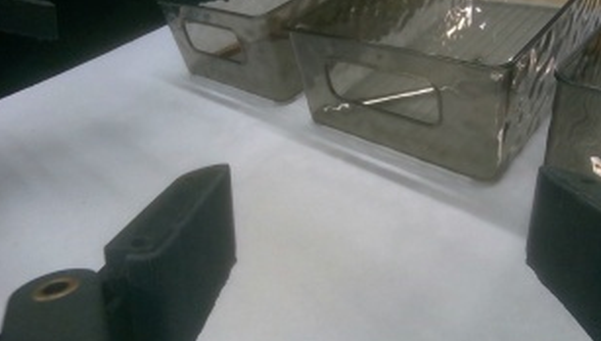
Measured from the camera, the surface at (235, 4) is 46.6 cm away.
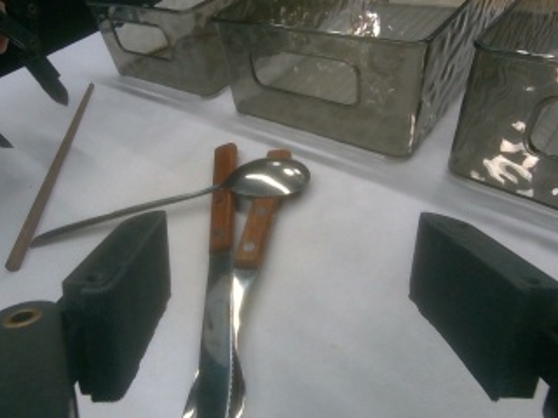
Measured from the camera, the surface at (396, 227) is 21.1 cm away.
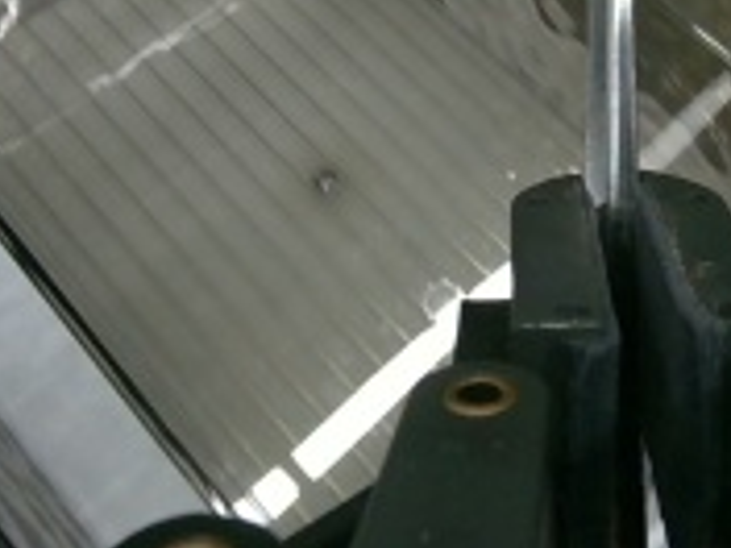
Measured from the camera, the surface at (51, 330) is 27.5 cm away.
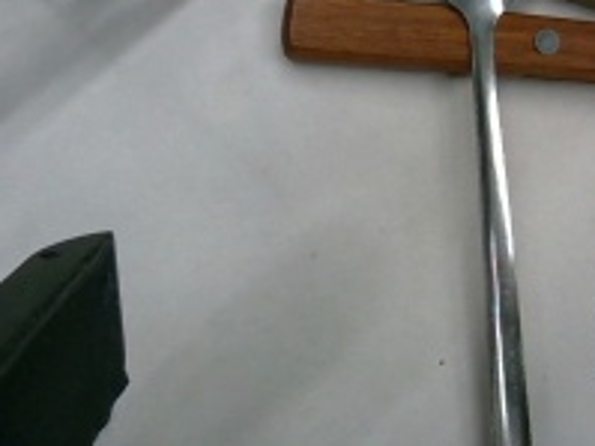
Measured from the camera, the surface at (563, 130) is 16.1 cm away.
